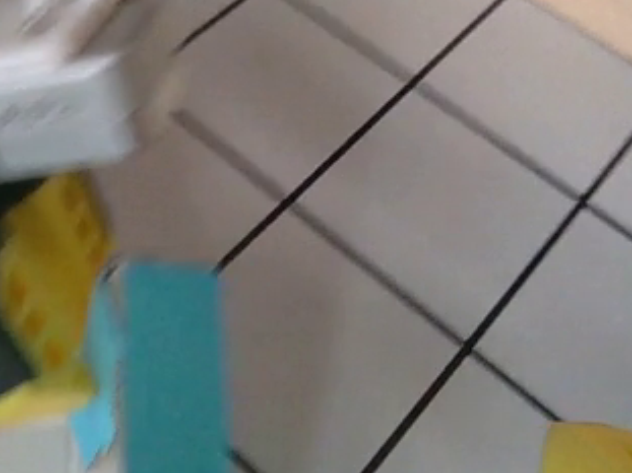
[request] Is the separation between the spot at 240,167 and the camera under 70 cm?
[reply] Yes
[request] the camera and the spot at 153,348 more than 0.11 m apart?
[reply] Yes
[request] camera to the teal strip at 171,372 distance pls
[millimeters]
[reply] 189 mm
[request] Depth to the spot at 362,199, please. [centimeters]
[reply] 37.7 cm
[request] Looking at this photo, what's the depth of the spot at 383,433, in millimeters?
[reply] 327 mm
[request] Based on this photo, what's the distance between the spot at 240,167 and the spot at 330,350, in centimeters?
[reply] 9.5 cm
